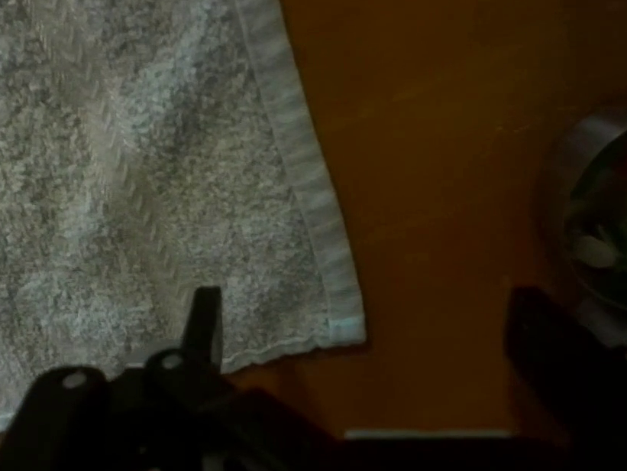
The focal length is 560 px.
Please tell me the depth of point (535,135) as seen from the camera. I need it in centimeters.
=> 18.8
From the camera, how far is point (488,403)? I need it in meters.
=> 0.225
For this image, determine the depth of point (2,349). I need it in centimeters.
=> 20.9
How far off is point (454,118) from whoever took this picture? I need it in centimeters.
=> 18.5
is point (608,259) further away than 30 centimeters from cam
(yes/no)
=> no
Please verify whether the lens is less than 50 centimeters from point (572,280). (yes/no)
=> yes
